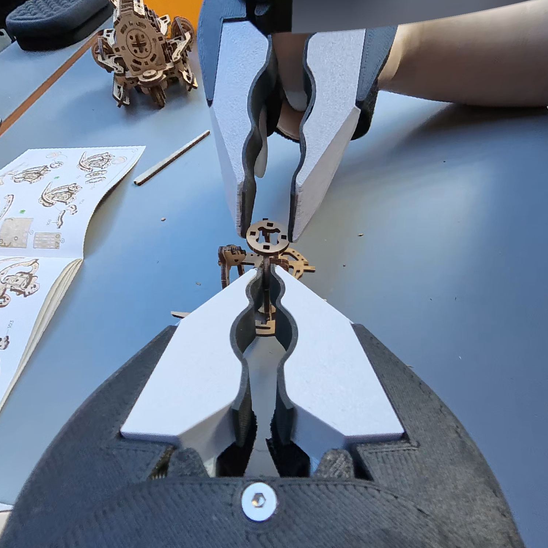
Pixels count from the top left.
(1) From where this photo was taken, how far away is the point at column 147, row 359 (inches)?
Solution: Somewhere near 3.2 in.
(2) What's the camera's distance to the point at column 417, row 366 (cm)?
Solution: Estimated at 16.2 cm.
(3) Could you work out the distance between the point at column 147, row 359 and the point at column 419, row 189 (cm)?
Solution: Best guess: 23.8 cm.
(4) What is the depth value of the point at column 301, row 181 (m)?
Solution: 0.137 m, roughly.
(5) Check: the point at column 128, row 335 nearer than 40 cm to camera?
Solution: yep
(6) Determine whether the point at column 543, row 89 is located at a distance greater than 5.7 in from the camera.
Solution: yep
